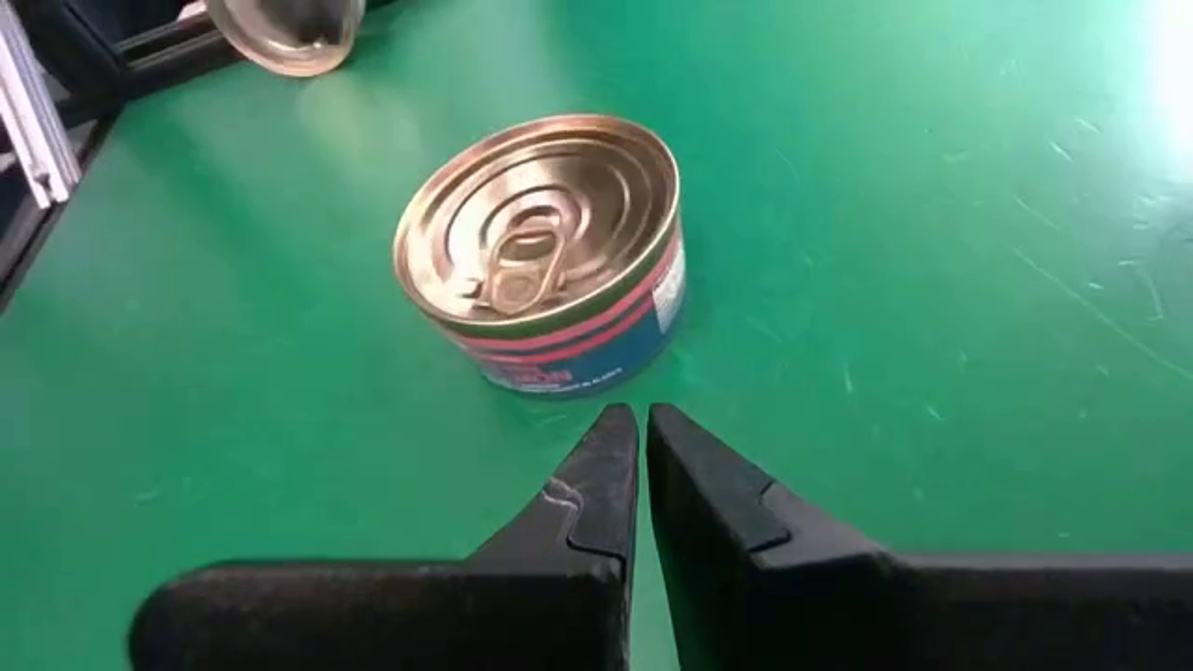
Q1. Could you estimate how far the can is from the camera (centimetres)?
A1. It's about 16.5 centimetres away.

Q2. How far should the jaws open to grab the can (centimetres)?
A2. My estimate is 8.0 centimetres.

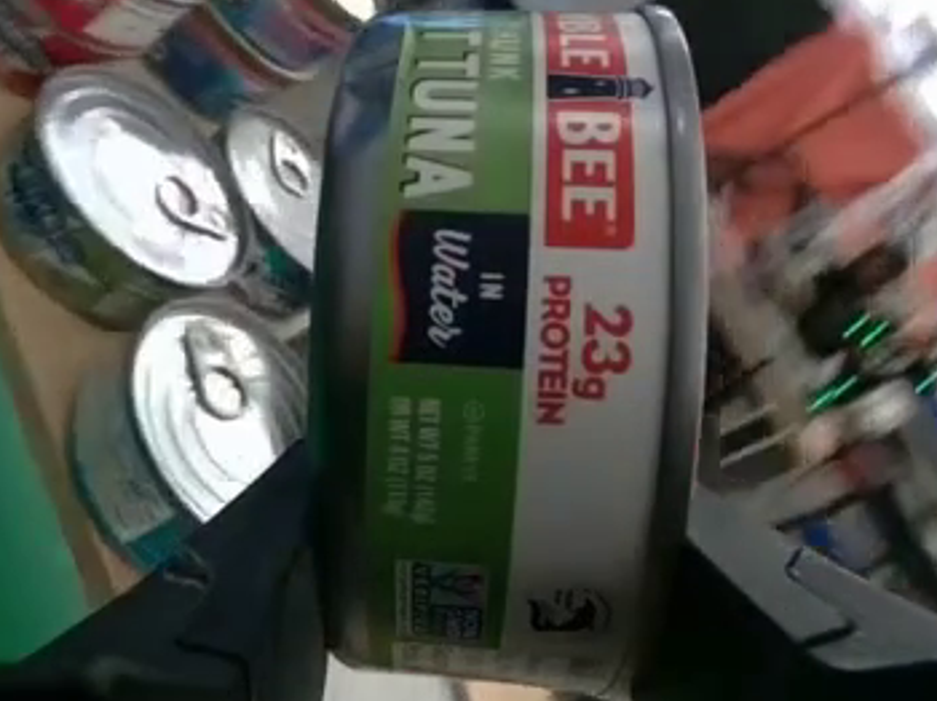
Q3. Could you estimate how far the green-labelled tuna can is from the camera (centimetres)?
A3. It's about 7.5 centimetres away.

Q4. How far should the jaws open to grab the green-labelled tuna can (centimetres)?
A4. My estimate is 3.5 centimetres.

